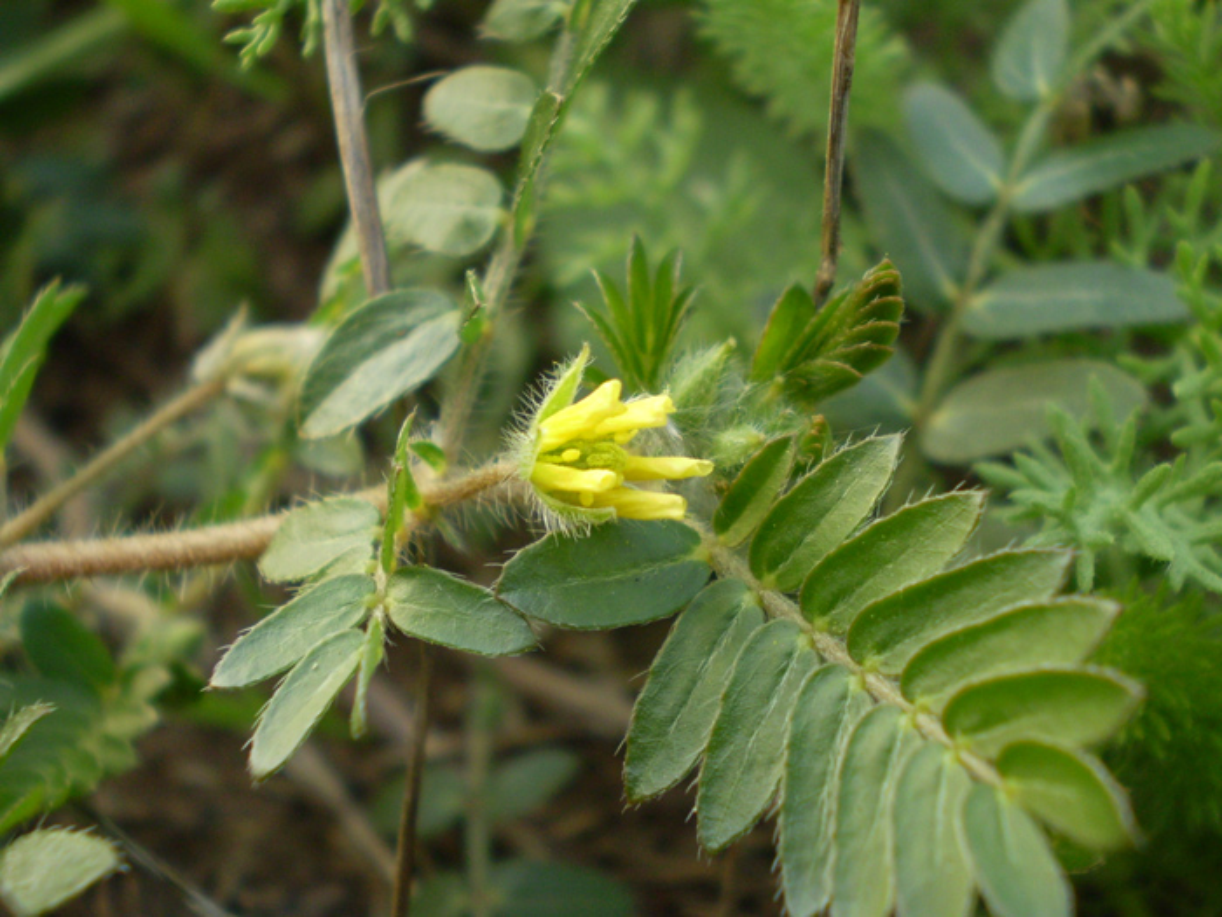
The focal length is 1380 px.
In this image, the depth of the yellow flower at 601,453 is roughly 5.9 cm.
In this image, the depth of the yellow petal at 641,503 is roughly 5.9 cm.
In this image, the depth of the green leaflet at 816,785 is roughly 5.7 cm.
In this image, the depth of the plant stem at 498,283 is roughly 7.0 cm.
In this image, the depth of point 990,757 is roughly 5.3 cm.
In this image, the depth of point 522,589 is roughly 5.9 cm.
